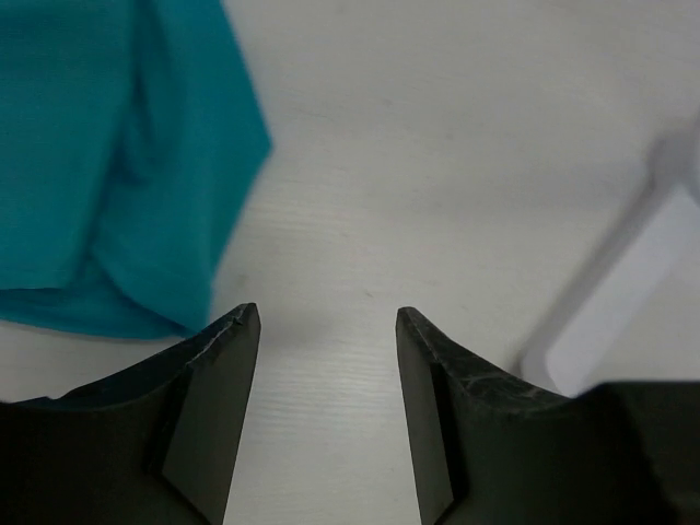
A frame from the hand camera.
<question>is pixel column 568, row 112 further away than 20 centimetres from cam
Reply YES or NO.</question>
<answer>YES</answer>
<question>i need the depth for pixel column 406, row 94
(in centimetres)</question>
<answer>23.5 centimetres</answer>
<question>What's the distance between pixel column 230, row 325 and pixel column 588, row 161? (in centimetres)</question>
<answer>25.0 centimetres</answer>
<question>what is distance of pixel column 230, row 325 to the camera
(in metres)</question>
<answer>0.121 metres</answer>
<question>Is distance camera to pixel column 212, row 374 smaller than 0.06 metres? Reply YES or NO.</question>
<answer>NO</answer>
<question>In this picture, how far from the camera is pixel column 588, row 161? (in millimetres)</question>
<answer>266 millimetres</answer>
